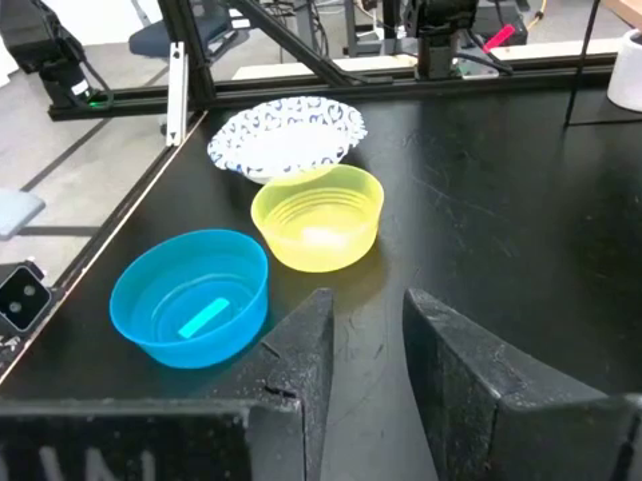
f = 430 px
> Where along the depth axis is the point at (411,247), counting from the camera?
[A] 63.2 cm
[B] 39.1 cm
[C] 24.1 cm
[B]
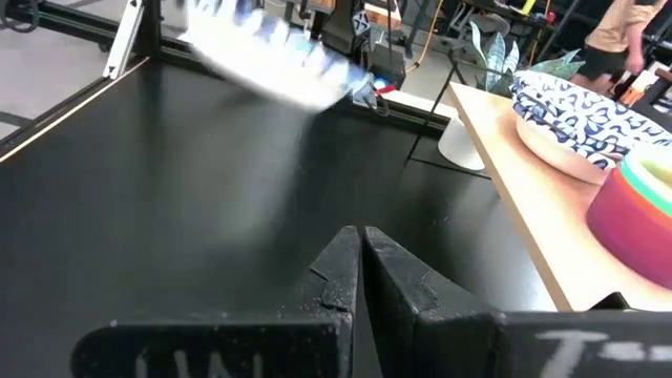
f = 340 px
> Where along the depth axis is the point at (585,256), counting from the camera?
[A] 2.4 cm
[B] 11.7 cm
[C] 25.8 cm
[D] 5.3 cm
[C]
